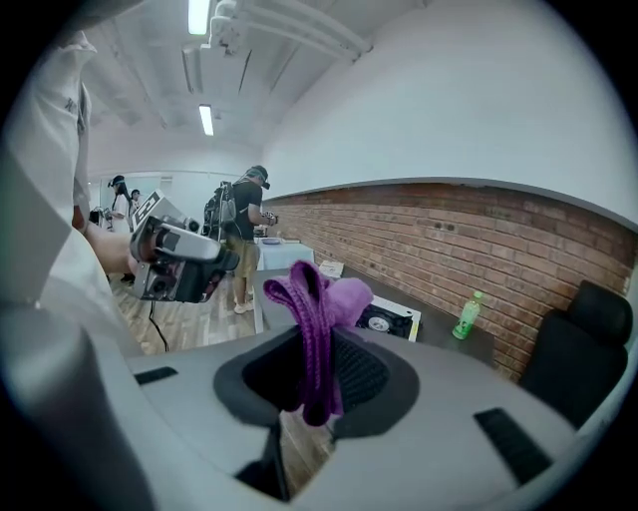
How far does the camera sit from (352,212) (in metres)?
1.26

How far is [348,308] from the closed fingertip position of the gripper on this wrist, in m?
0.03

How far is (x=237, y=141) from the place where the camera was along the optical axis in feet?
11.02

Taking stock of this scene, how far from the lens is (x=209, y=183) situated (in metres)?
3.33

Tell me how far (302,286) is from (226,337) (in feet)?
5.31

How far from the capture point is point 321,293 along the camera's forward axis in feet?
0.35

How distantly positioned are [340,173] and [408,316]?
3.705 feet

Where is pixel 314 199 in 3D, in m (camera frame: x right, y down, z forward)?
(-0.027, -0.658, 1.783)

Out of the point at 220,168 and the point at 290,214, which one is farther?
the point at 220,168

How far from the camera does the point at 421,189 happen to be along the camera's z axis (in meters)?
0.75

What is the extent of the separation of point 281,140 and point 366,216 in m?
2.53

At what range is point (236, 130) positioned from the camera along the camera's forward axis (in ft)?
9.46

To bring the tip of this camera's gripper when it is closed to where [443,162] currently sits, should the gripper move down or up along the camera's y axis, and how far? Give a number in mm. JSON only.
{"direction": "up", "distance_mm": 485}

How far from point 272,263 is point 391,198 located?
1260mm

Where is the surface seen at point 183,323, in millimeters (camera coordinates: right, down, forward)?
(-1424, 763, 1212)

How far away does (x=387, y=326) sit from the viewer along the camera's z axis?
438 millimetres

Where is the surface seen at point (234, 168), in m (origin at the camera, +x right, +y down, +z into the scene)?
(-2.268, -2.344, 3.550)

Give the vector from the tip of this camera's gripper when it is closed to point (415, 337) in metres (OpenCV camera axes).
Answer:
(0.315, 0.213, 0.278)

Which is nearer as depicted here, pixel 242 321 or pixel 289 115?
pixel 242 321

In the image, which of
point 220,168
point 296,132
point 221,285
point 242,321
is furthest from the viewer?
point 220,168

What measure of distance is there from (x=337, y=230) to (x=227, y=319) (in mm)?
1549

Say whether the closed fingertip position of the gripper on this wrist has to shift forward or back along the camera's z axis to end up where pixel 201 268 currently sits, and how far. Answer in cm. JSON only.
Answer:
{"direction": "forward", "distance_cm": 5.8}

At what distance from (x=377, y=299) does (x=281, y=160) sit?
2.76m

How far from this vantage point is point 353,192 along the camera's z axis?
1.24 m

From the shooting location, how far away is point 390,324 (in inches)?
17.58

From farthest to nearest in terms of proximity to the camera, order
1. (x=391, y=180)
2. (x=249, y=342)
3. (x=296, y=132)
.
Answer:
(x=296, y=132)
(x=391, y=180)
(x=249, y=342)

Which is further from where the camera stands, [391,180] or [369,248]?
[369,248]
